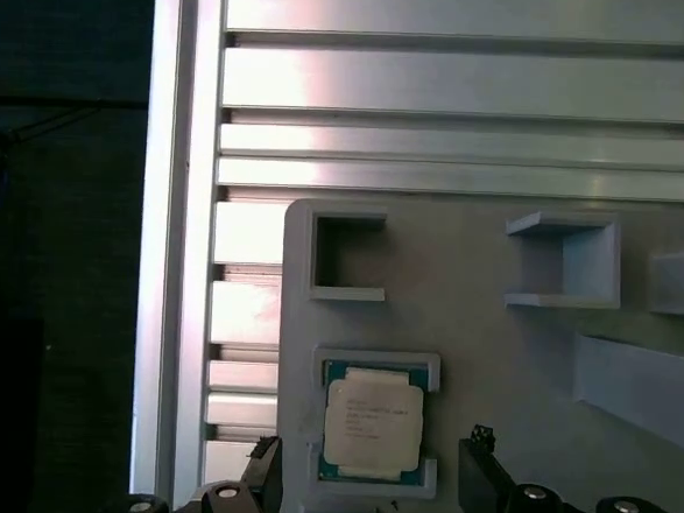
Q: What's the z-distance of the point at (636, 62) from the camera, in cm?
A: Maybe 23.1 cm.
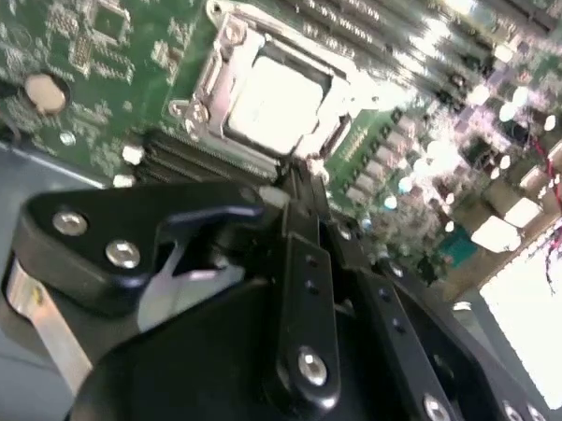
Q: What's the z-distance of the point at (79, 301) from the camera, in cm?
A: Maybe 7.0 cm.
